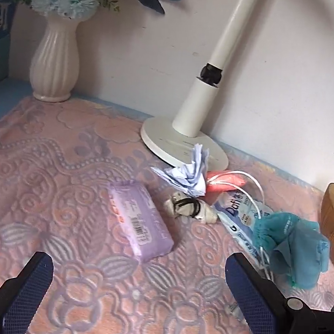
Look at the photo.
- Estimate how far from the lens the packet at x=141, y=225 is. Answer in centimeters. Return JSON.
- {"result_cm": 21.9}
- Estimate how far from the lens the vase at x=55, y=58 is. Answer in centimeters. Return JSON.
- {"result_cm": 32.2}
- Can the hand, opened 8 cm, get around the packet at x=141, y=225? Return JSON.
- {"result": true}
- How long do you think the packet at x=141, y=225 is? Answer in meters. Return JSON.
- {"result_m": 0.083}
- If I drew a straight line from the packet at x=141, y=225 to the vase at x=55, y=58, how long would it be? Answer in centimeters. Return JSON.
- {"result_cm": 30.2}
